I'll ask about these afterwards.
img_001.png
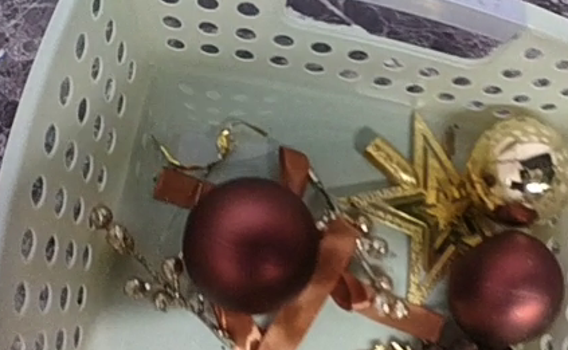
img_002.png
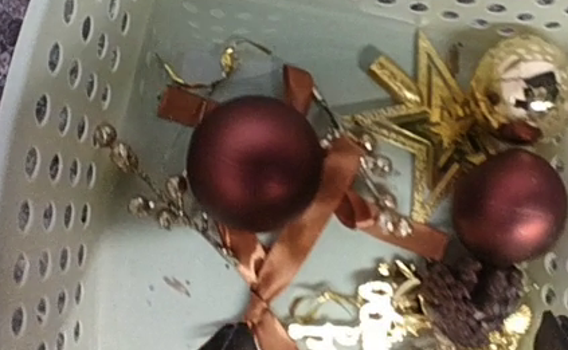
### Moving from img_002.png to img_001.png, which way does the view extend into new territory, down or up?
up

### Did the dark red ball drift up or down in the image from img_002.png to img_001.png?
down

